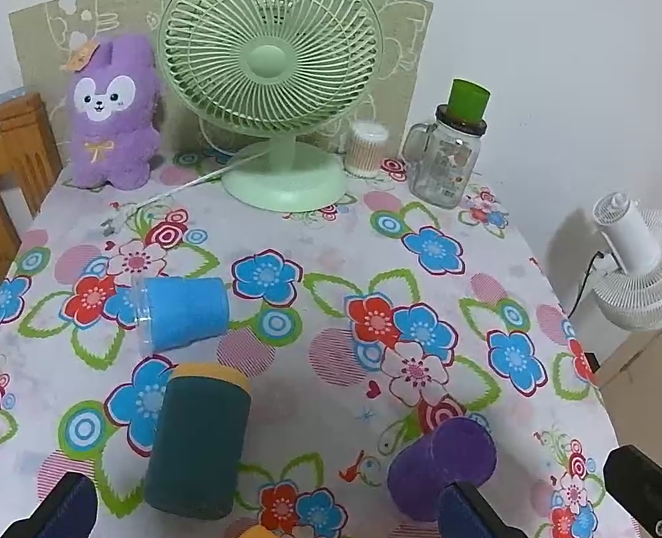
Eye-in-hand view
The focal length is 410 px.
Question: Is it the case that the purple cup at [441, 466] is closer to the camera than the blue cup at [184, 313]? True or false?
Answer: True.

Question: distance from camera to pixel [137, 423]? Use centimetres. Leave out the unit.
Answer: 29.9

Question: Given the floral table at [461, 266] and pixel [18, 221], return the one closer to the camera.
Answer: floral table at [461, 266]

Question: the camera and pixel [383, 440] less than 20 centimeters apart? True or false?
Answer: False.

Question: I need to know if pixel [312, 282] is closer than 30 centimeters to the camera. True or false?
Answer: False.

Question: In this picture, how far from the camera is pixel [302, 116]? Use centimetres. Leave out the unit.
Answer: 41.3

